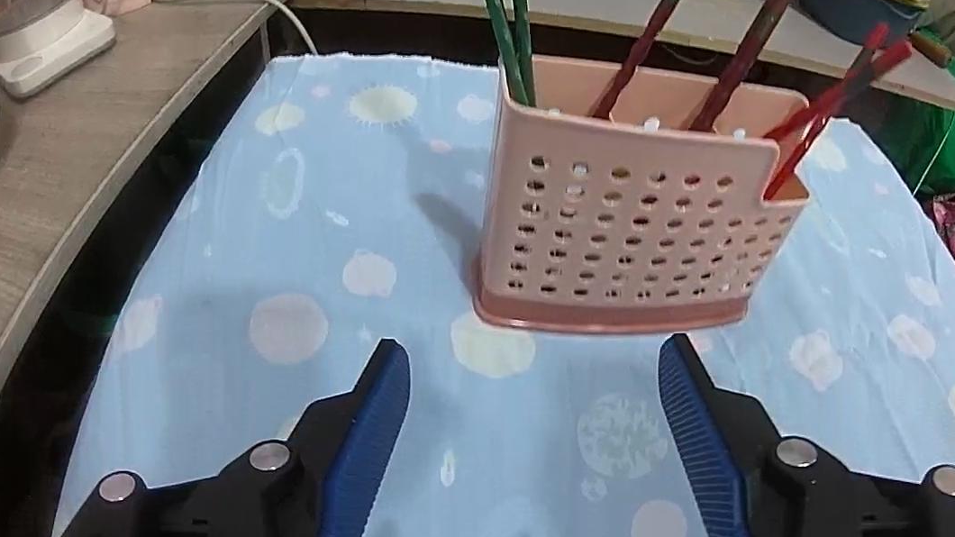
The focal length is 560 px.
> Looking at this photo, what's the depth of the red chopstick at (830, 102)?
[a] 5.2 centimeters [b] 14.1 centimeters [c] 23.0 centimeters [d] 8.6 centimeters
c
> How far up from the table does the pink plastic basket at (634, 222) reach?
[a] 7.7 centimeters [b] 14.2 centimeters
b
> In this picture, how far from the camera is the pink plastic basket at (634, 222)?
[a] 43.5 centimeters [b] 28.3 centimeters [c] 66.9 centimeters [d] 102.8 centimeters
b
